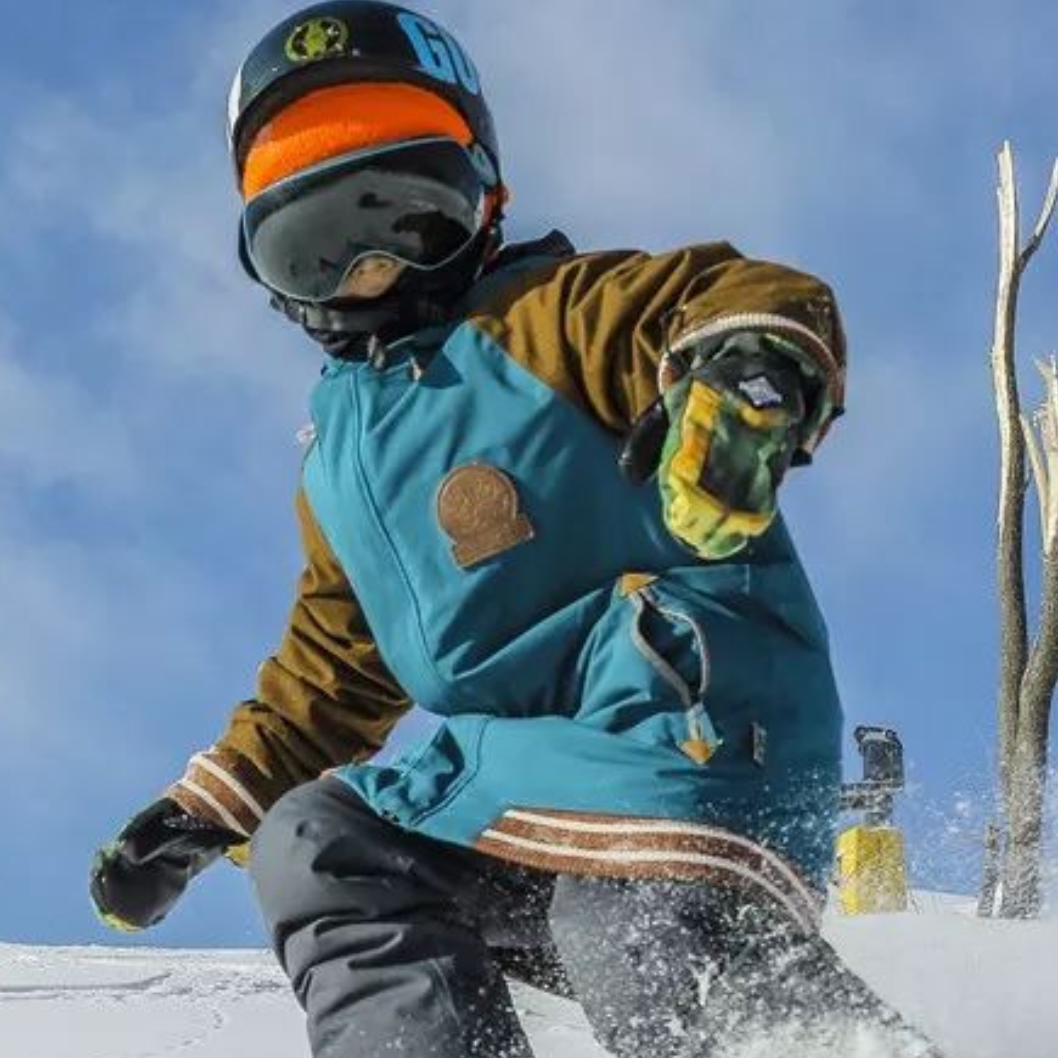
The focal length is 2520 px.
The range from the camera to the camo ski glove at 726,439 is 1.9m.
